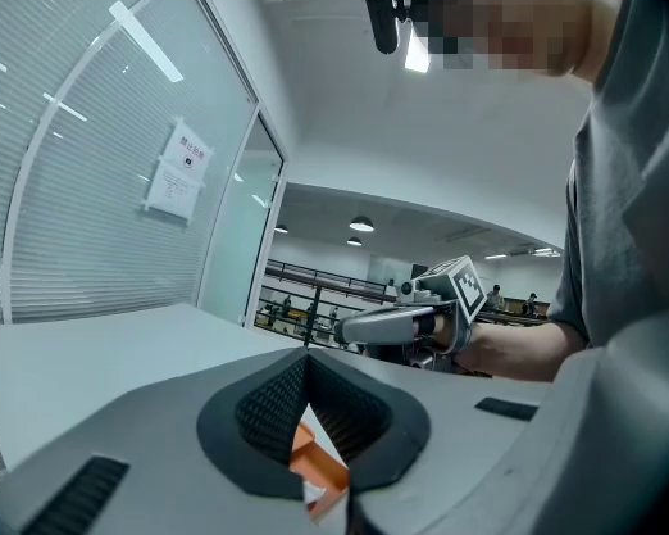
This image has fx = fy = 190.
Operator: In this picture, how far from the camera is the point at [453, 207] in feet?
Robot: 7.2
Operator: which of the point at [344, 246] and the point at [164, 275] does the camera see from farther away
Robot: point at [344, 246]
Operator: depth from camera for the point at [210, 202]
Report lengths in feet.
Robot: 3.5
Operator: the point at [431, 241] or the point at [367, 323] nearer to camera
Robot: point at [367, 323]
